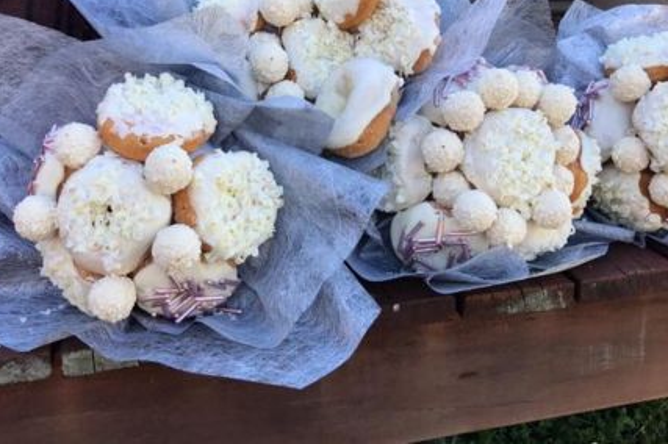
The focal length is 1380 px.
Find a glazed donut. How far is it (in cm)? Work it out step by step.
Pixel: (110, 216)
Edges: (108, 274), (111, 153)
Apparent size = sqrt((111 - 108)^2 + (274 - 153)^2) = 121 px
Real size: about 7.7 cm
Depth = focal length * real size / apparent size = 1380 * 7.7 / 121 = 87.8 cm
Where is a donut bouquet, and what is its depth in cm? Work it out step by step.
Pixel: (147, 207)
Edges: (13, 216), (279, 194)
Apparent size = sqrt((279 - 13)^2 + (216 - 194)^2) = 267 px
Real size: about 17.3 cm
Depth = focal length * real size / apparent size = 1380 * 17.3 / 267 = 89.4 cm
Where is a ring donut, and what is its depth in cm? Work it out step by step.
Pixel: (154, 116)
Edges: (99, 118), (213, 114)
Apparent size = sqrt((213 - 99)^2 + (118 - 114)^2) = 114 px
Real size: about 7.5 cm
Depth = focal length * real size / apparent size = 1380 * 7.5 / 114 = 90.8 cm
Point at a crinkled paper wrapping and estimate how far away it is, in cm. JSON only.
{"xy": [271, 288], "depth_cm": 92.2}
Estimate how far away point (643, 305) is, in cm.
104.4
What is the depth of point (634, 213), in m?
1.054
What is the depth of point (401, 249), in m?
0.982
